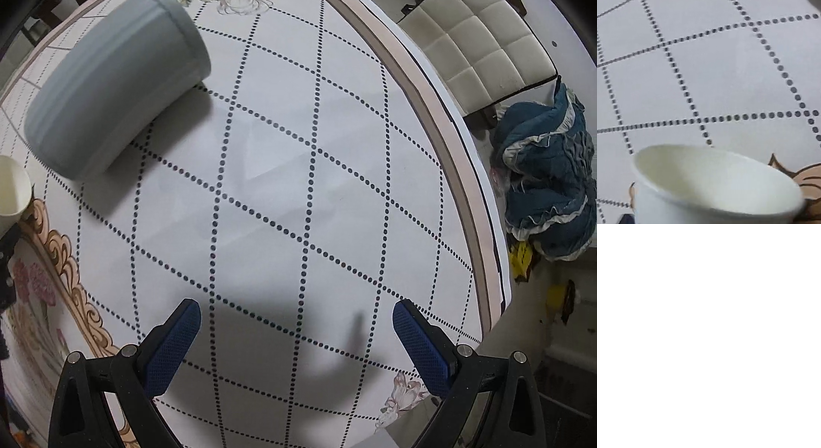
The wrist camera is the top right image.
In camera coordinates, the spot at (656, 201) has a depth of 7.6 centimetres.
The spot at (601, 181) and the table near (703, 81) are 11.8 centimetres apart.
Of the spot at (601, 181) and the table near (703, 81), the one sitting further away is the spot at (601, 181).
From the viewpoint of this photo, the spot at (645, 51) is 18.1 centimetres away.
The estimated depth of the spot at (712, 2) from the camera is 16.2 centimetres.
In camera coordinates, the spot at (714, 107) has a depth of 15.0 centimetres.
